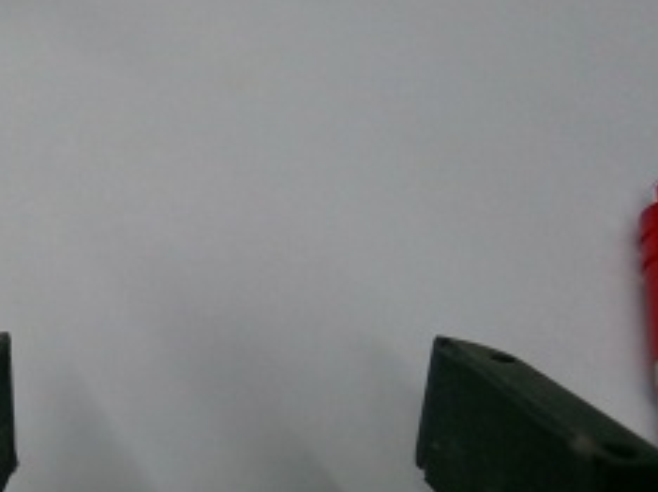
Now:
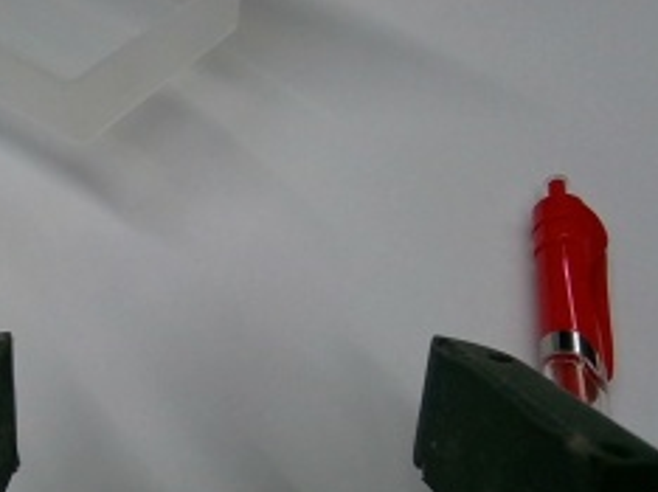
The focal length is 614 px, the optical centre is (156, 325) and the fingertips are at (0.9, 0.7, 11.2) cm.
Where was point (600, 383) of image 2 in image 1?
out of view
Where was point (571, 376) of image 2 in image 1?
out of view
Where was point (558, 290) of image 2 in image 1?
out of view
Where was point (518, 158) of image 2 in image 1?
[620, 158]
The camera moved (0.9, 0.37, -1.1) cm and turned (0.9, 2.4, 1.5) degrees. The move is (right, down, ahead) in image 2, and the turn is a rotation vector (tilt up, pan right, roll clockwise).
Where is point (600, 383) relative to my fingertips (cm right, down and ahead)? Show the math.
Match in image 1: out of view, so can't triangulate
Estimated depth ≈ 12.7 cm
Right of the camera = (x − centre x) × depth ÷ focal length = (600 − 156) × 12.7 ÷ 614 = 9.2 cm
Down from the camera = (y − centre y) × depth ÷ focal length = (383 − 325) × 12.7 ÷ 614 = 1.2 cm
Offset = (right, down, depth) − fingertips = (9.2, 1.2, 12.7) − (0.9, 0.7, 11.2) = (8.3, 0.5, 1.5) cm
Between the fingers? no
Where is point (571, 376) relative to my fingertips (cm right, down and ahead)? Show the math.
Match in image 1: out of view, so can't triangulate
Estimated depth ≈ 12.8 cm
Right of the camera = (x − centre x) × depth ÷ focal length = (571 − 156) × 12.8 ÷ 614 = 8.7 cm
Down from the camera = (y − centre y) × depth ÷ focal length = (376 − 325) × 12.8 ÷ 614 = 1.1 cm
Offset = (right, down, depth) − fingertips = (8.7, 1.1, 12.8) − (0.9, 0.7, 11.2) = (7.8, 0.4, 1.6) cm
Between the fingers? no
